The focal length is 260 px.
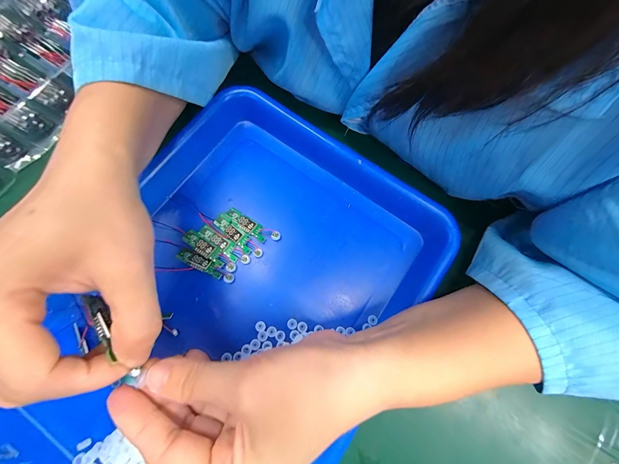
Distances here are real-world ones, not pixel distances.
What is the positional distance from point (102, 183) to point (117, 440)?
0.595ft

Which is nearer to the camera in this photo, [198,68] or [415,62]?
[415,62]

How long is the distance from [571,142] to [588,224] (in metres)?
0.048

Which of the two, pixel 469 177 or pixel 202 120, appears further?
pixel 202 120

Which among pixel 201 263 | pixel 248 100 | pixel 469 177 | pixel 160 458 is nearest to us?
pixel 160 458

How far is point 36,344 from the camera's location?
0.102 m

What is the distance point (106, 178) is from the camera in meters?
0.132

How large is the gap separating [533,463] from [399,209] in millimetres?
221

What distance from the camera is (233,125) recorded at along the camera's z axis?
254 millimetres

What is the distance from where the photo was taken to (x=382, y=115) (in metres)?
0.202

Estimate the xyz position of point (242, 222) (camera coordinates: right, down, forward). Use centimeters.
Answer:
(-5.8, -0.8, 23.0)

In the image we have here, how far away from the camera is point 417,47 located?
0.158 m

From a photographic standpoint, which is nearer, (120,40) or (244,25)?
(120,40)

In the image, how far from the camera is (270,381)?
0.380 ft

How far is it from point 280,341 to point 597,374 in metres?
0.189

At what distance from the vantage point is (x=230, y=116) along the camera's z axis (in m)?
0.248

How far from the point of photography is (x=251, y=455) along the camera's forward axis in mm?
111

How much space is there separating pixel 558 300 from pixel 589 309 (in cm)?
1.5

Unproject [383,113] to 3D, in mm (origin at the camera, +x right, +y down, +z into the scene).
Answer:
(56, -90, 199)

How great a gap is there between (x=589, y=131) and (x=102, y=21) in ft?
0.942

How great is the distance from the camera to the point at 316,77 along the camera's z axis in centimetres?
21.6

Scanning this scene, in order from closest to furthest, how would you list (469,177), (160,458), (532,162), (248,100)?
(160,458), (532,162), (469,177), (248,100)

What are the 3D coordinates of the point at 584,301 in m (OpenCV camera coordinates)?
(0.158, 0.040, 0.151)
